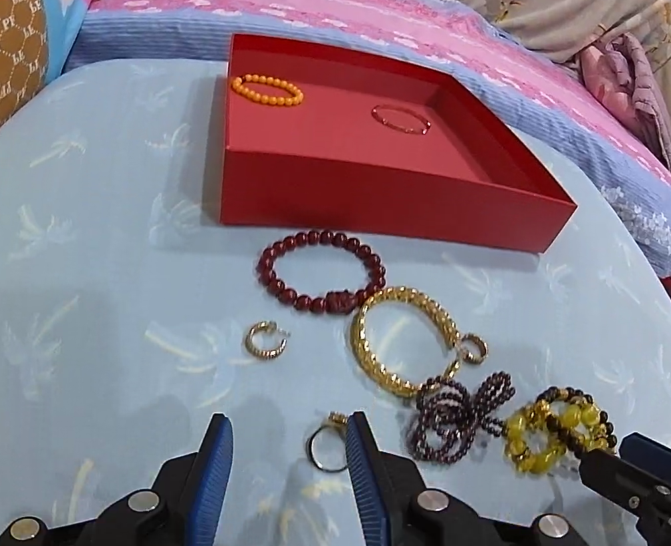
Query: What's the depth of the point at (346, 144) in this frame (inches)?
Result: 12.5
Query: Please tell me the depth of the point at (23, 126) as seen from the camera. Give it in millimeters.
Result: 251
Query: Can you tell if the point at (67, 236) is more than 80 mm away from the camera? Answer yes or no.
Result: yes
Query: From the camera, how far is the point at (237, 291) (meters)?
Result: 0.193
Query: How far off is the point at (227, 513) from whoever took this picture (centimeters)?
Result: 12.4
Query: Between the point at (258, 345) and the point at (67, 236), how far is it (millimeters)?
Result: 124
